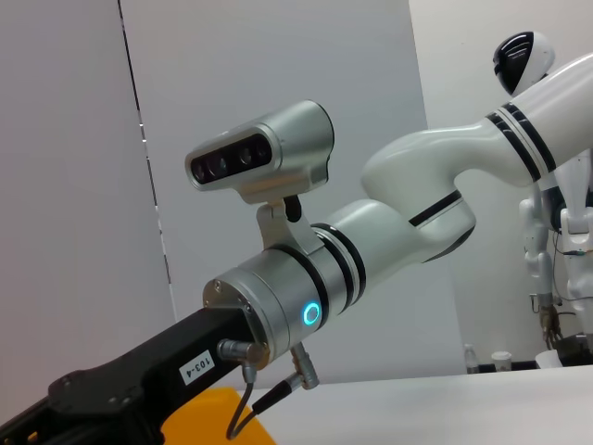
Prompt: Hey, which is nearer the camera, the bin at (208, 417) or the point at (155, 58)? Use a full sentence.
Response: Weighing the bin at (208, 417) against the point at (155, 58) for camera distance, the nearer is the bin at (208, 417).

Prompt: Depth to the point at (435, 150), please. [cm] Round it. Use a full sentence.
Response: The distance from the camera to the point at (435, 150) is 47 centimeters.

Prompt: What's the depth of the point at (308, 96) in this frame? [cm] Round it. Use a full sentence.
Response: Seen from the camera, the point at (308, 96) lies at a depth of 77 centimeters.

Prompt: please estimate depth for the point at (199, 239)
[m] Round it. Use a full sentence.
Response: Looking through the camera, the point at (199, 239) is about 0.81 meters away.

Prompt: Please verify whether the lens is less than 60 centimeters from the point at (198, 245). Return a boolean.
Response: false

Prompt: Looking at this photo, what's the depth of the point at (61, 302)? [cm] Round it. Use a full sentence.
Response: From the viewpoint of this photo, the point at (61, 302) is 60 centimeters away.

